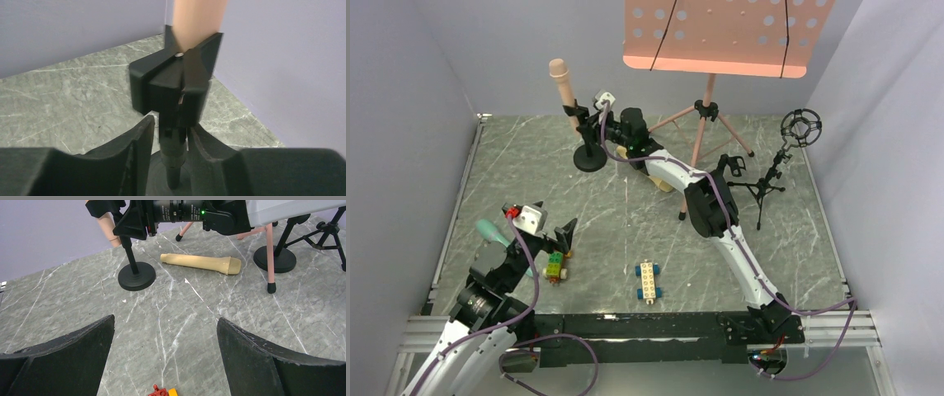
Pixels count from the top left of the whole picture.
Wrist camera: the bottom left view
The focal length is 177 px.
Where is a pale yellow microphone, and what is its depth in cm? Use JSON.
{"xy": [200, 263], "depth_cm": 50.2}
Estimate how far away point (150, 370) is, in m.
0.35
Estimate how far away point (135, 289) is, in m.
0.49
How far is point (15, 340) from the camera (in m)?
0.41
